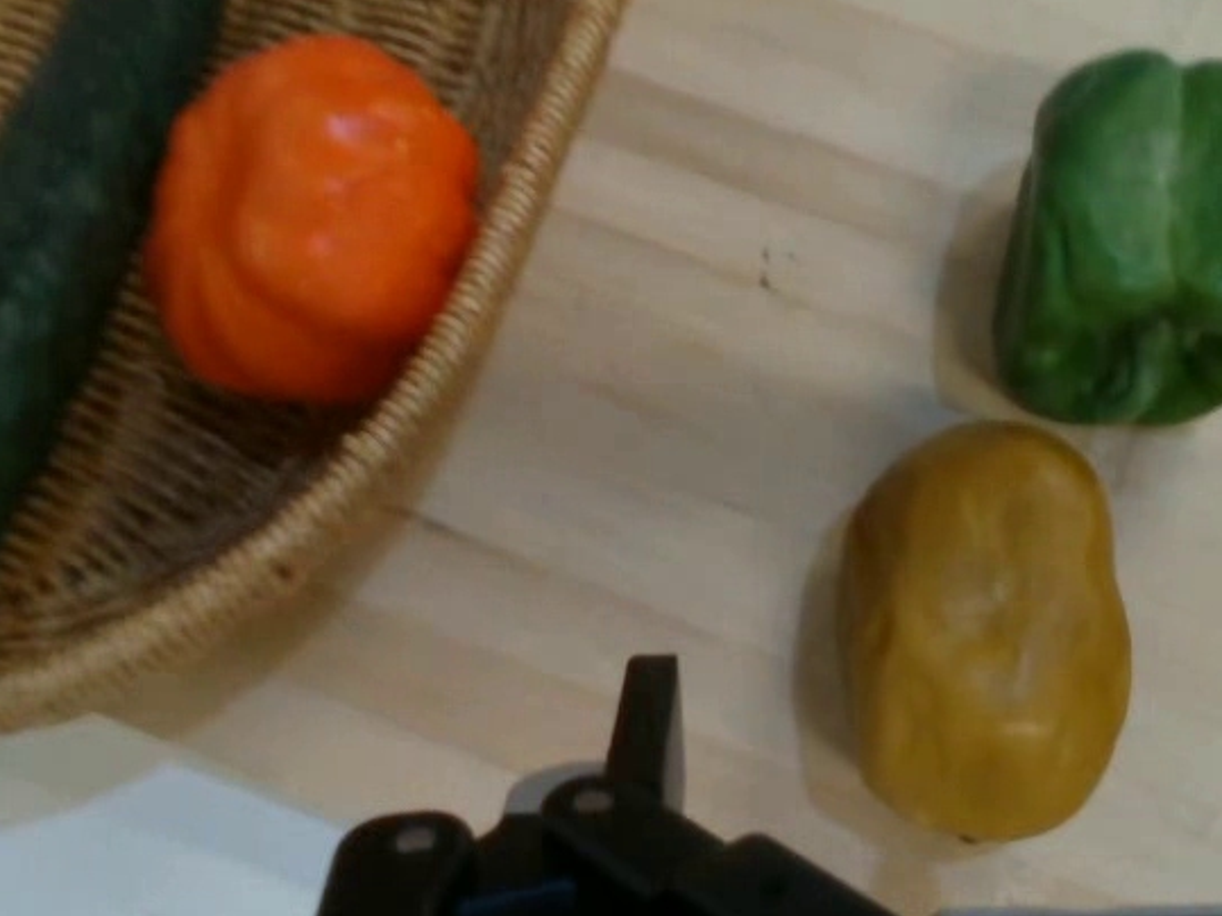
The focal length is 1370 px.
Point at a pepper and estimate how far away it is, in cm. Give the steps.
Pixel: (1159, 257)
Edge pixels: (1135, 420), (1186, 67)
Span in the image = sqrt((1186 - 1135)^2 + (420 - 67)^2) = 357 px
Physical span ≈ 8.3 cm
Distance from the camera = focal length * physical span / span in the image = 1370 * 8.3 / 357 = 31.9 cm
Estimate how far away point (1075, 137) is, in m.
0.315
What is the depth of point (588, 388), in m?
0.352
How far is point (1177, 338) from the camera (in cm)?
32.3
